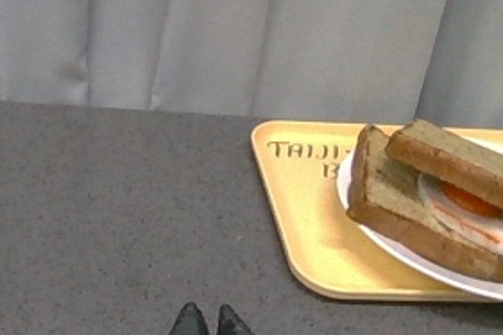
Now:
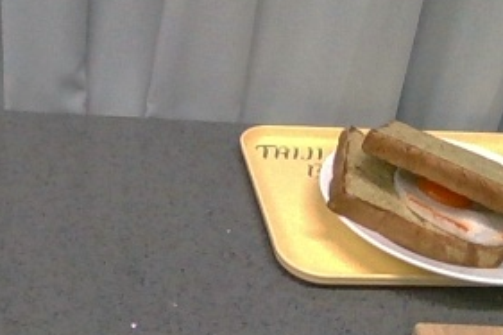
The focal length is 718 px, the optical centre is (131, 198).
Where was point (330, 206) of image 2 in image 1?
[349, 214]
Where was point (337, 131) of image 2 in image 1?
[355, 128]
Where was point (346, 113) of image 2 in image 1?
[364, 108]
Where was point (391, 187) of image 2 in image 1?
[414, 192]
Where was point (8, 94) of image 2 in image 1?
[4, 83]
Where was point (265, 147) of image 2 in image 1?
[278, 144]
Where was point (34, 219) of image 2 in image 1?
[30, 223]
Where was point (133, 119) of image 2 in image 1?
[137, 112]
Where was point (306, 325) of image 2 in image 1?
out of view
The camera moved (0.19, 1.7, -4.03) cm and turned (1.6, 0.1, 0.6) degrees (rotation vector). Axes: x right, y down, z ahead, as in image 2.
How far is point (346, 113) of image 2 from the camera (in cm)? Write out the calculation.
Match in image 1: (364, 108)
Lens distortion: small
Corrected for the turn = (364, 108) rotated by (-1.6, -0.1, -0.6) degrees = (361, 126)
Shift in x = 361 − 346 = 15 px
Pixels from centre = 361 − 131 = 230 px
Depth = (focal length × move right − pixels from centre × move ahead) / shift = (718 × 0.19 − 230 × (-4.03)) / 15 = (136.42 − (-926.9)) / 15 = 1063.32 / 15 = 70.9 cm
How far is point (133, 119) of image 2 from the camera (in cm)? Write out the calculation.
Match in image 1: (137, 112)
Lens distortion: small
Corrected for the turn = (137, 112) rotated by (-1.6, -0.1, -0.6) degrees = (135, 132)
Shift in y = 132 − 119 = 13 px
Pixels from centre = 132 − 198 = -66 px
Depth = (focal length × move down − pixels from centre × move ahead) / shift = (718 × 1.7 − (-66) × (-4.03)) / 13 = (1220.6 − 265.98) / 13 = 954.62 / 13 = 73.4 cm
